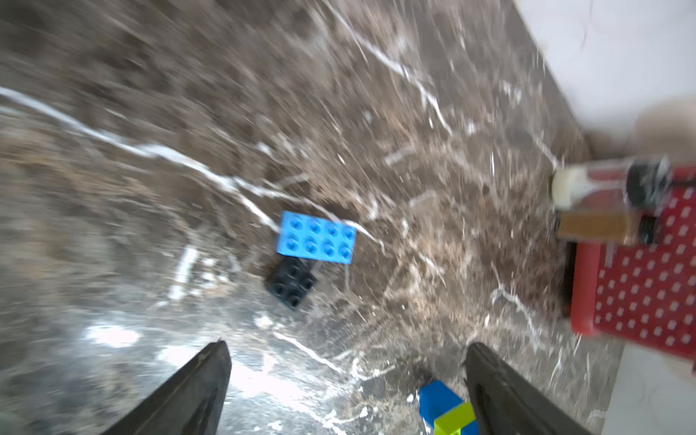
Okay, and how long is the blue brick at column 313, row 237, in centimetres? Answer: ~7 cm
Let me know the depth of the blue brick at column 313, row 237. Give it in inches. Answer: ~8 in
